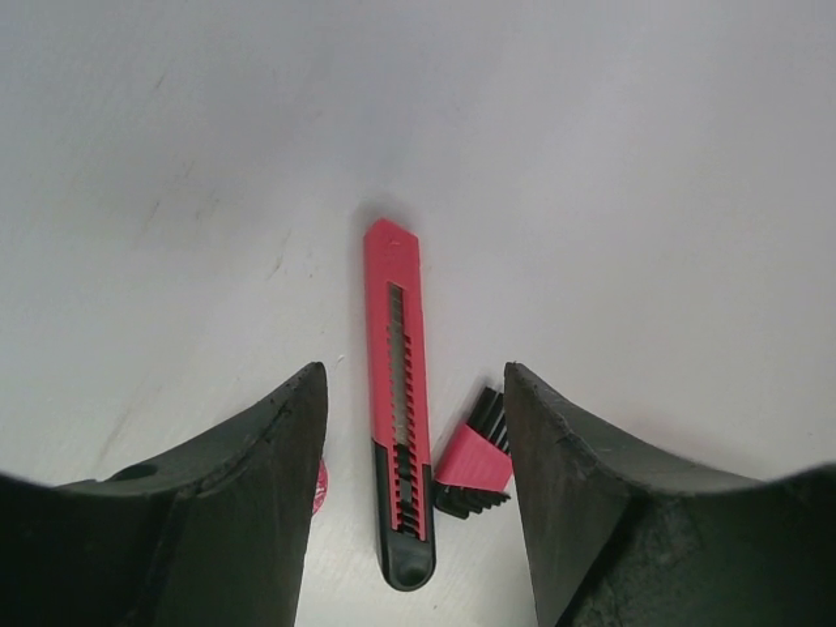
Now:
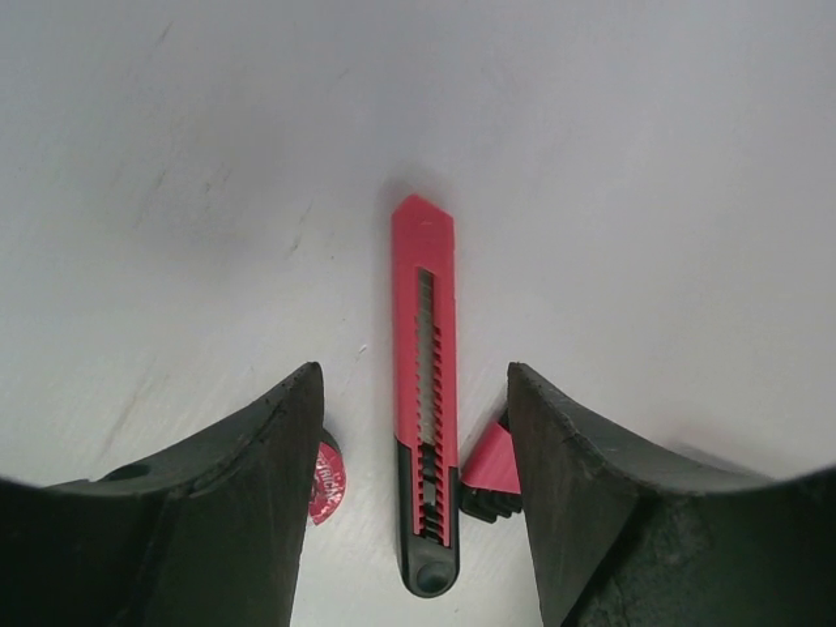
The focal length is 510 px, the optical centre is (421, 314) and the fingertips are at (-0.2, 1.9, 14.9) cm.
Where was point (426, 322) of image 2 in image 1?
[397, 331]
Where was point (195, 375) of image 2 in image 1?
[185, 387]
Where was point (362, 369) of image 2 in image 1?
[340, 377]
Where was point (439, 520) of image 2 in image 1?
[415, 515]
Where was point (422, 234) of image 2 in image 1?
[391, 253]
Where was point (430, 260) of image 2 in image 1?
[399, 276]
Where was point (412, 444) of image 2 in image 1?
[388, 444]
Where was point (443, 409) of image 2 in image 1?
[415, 411]
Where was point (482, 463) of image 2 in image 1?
[453, 462]
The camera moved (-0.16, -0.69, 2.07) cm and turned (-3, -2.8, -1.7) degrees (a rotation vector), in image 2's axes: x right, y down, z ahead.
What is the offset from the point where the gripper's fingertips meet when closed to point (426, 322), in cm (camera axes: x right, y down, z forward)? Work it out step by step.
Match in image 1: (397, 331)
Lens distortion: small
Without the rotation = (397, 331) rotated by (3, 2.8, 1.7) degrees = (422, 304)
Disparity in y = 304 - 322 = -18 px
Pixels from centre = 304 - 314 = -10 px
Depth = (focal length × move down - pixels from centre × move ahead) / disparity = (510 × (-0.69) - (-10) × 2.07) / (-18) = (-351.9 - (-20.7)) / (-18) = -331.2 / (-18) = 18.4 cm
Right of the camera = (x - centre x) × depth / focal length = (426 - 421) × 18.4 / 510 = 0.2 cm
Down from the camera = (y - centre y) × depth / focal length = (322 - 314) × 18.4 / 510 = 0.3 cm
From the fingertips = (right, down, depth) - fingertips = (0.2, 0.3, 18.4) - (-0.2, 1.9, 14.9) = (0.4, -1.6, 3.5) cm
Between the fingers? no
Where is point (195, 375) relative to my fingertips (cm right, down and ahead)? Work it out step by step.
Match in image 1: (185, 387)
Lens distortion: small
Without the rotation = (185, 387) rotated by (3, 2.8, 1.7) degrees = (214, 352)
Disparity in y = 352 - 375 = -23 px
Pixels from centre = 352 - 314 = 38 px
Depth = (focal length × move down - pixels from centre × move ahead) / disparity = (510 × (-0.69) - 38 × 2.07) / (-23) = (-351.9 - 78.66) / (-23) = -430.56 / (-23) = 18.7 cm
Right of the camera = (x - centre x) × depth / focal length = (195 - 421) × 18.7 / 510 = -8.3 cm
Down from the camera = (y - centre y) × depth / focal length = (375 - 314) × 18.7 / 510 = 2.2 cm
From the fingertips = (right, down, depth) - fingertips = (-8.3, 2.2, 18.7) - (-0.2, 1.9, 14.9) = (-8.1, 0.3, 3.8) cm
Between the fingers? no
